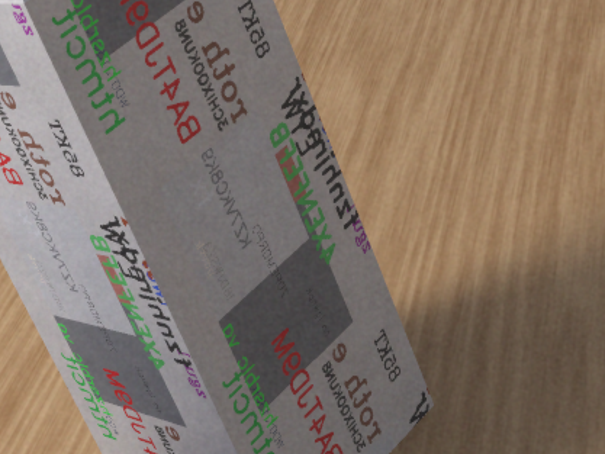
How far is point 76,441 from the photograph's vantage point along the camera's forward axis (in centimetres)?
53.6

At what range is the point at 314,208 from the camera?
0.434m

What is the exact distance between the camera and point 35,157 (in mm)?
397

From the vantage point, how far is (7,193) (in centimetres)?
42.1

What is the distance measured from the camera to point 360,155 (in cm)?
65.1

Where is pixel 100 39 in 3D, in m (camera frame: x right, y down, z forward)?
(-0.051, -0.047, 0.373)

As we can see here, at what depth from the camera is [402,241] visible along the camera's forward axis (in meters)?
0.576

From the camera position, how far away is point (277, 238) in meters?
0.425

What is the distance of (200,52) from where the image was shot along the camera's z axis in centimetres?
39.7

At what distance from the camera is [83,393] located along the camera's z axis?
468 mm

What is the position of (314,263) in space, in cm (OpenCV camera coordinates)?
(0.3, 1.1, 43.6)

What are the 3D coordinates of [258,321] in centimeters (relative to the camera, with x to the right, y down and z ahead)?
(-1.2, 2.7, 42.3)
